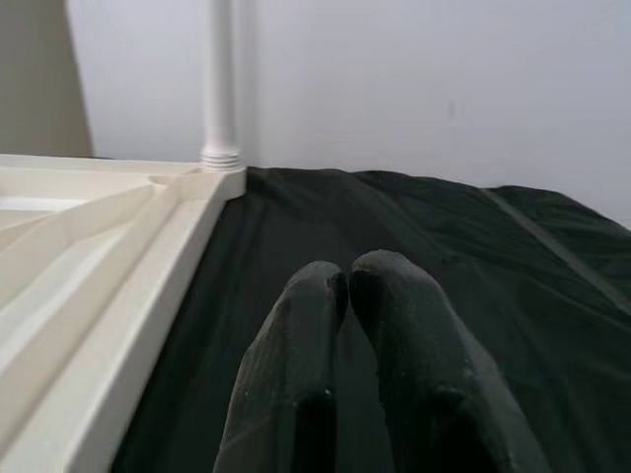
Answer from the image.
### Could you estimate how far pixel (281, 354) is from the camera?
6 cm

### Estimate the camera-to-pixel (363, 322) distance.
9 cm

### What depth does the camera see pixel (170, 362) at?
21 cm

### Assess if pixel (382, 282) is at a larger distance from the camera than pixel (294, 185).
no

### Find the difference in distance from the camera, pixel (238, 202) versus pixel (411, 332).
38 cm

